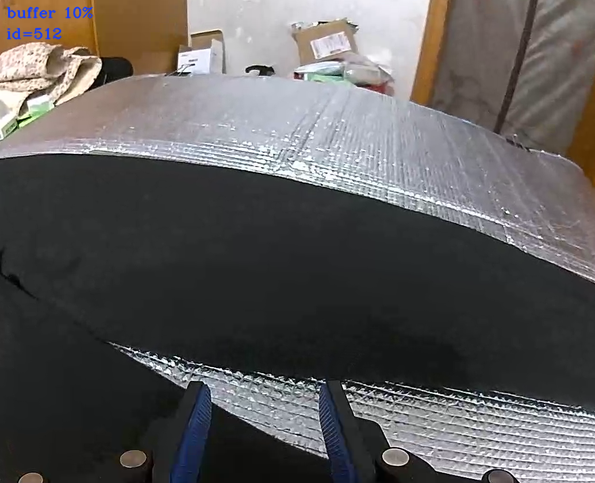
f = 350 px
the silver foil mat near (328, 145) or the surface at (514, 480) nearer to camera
surface at (514, 480)
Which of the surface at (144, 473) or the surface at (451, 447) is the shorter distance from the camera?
surface at (144, 473)
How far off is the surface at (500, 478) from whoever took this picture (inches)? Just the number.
2.4
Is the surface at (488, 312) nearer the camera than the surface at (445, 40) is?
Yep
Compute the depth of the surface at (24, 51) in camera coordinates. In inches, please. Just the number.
24.9
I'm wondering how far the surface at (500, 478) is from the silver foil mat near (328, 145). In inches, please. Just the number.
13.0
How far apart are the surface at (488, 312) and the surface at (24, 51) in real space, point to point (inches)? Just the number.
42.9
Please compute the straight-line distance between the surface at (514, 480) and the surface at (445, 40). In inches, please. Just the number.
63.3
